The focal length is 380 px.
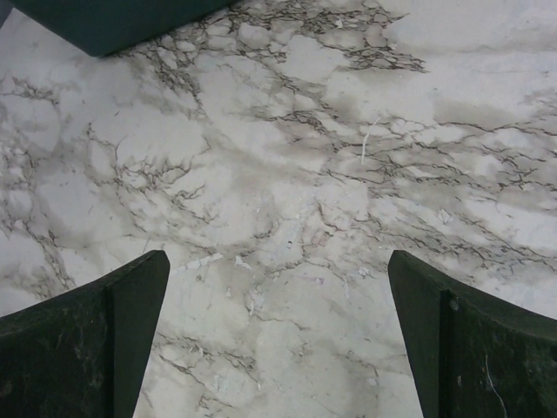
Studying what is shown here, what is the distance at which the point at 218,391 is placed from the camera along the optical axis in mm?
287

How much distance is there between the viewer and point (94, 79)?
42.7 cm

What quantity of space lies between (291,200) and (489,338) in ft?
0.772

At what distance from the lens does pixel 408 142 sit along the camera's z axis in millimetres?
282

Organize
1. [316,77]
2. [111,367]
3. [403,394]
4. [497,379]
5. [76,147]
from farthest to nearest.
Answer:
[76,147]
[316,77]
[403,394]
[111,367]
[497,379]

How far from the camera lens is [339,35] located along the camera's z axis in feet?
1.073

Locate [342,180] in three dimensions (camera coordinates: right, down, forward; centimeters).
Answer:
(5.0, -2.2, 29.3)

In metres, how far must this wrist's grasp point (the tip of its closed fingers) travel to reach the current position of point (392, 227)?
0.148

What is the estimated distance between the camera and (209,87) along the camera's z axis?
0.365m

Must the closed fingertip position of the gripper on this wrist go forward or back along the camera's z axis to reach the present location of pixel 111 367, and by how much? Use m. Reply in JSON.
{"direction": "back", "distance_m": 0.045}

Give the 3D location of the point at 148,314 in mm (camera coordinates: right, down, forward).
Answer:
(-44, 36, 130)

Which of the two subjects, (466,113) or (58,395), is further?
(466,113)

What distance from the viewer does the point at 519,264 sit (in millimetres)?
236

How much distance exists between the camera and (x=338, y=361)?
0.261 meters

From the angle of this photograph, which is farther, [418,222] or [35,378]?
[418,222]

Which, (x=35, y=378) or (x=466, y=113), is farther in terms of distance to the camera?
(x=466, y=113)

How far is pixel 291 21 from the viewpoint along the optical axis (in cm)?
35.0

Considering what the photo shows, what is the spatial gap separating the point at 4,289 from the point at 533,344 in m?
0.470

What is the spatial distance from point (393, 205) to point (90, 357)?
0.743 feet

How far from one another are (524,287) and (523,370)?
20.5cm

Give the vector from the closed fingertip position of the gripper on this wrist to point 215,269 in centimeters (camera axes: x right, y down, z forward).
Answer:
(-5.1, 3.1, 16.5)

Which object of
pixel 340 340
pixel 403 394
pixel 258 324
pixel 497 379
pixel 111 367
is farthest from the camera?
pixel 258 324

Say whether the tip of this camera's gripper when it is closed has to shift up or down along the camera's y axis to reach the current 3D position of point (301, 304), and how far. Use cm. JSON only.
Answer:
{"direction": "down", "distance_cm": 5.2}

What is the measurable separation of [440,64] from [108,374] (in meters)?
0.298

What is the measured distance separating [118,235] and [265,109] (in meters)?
0.180

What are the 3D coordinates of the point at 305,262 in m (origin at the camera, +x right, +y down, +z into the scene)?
(0.021, 0.041, 0.288)

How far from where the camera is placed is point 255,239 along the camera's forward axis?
308 millimetres
